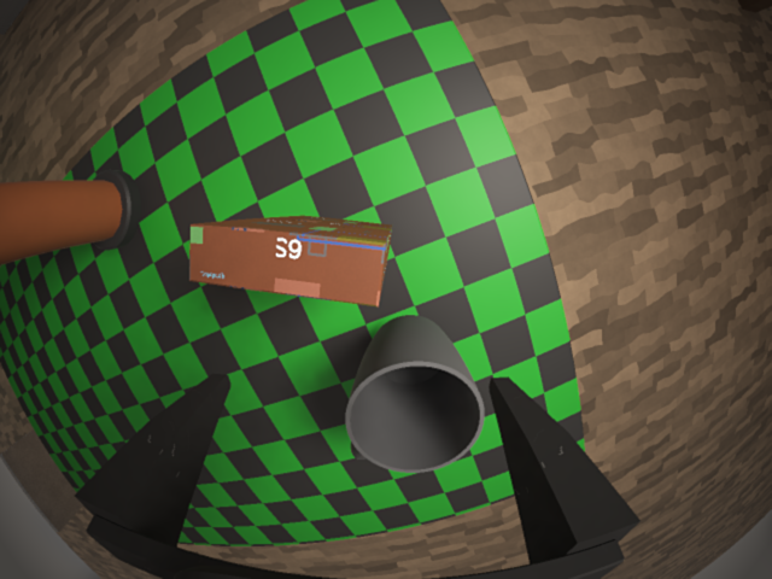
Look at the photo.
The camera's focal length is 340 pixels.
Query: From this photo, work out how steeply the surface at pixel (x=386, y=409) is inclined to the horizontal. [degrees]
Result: 85°.
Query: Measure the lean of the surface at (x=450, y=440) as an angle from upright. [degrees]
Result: 1°.
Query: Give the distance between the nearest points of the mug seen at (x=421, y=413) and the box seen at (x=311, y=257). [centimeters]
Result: 5.1 cm.
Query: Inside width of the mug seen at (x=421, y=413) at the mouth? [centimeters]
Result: 8.3 cm.
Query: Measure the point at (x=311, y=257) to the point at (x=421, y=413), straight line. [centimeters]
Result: 20.3 cm.
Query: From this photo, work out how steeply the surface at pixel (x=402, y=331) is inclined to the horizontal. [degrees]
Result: 86°.
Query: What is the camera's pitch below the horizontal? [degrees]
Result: 77°.
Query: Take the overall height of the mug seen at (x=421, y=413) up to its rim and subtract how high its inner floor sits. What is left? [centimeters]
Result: 11.3 cm.
